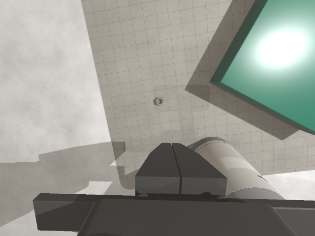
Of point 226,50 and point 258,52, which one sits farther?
point 226,50

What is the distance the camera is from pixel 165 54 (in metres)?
0.216

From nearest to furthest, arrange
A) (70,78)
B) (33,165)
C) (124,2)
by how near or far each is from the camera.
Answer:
(124,2) → (70,78) → (33,165)

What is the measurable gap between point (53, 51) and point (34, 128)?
0.358ft

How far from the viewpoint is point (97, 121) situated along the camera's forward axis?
23.9cm

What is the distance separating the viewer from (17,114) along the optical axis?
0.242m

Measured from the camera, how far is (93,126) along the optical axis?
0.241 m

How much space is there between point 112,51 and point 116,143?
12.1cm

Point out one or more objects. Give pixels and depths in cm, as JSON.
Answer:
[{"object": "nut", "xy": [160, 104], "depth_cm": 22.4}, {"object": "box", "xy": [274, 61], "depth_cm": 17.1}]

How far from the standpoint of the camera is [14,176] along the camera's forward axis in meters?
0.263

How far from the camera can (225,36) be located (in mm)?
208

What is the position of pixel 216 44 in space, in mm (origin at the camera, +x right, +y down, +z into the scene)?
(71, -89, 211)

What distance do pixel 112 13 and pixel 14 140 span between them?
223 millimetres

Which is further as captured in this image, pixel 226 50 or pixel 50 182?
pixel 50 182

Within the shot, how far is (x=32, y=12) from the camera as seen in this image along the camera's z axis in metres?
0.214

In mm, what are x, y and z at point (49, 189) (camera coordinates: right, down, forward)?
(-164, 108, 265)

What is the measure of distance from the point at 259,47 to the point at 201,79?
0.070 meters

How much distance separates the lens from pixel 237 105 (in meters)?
0.225
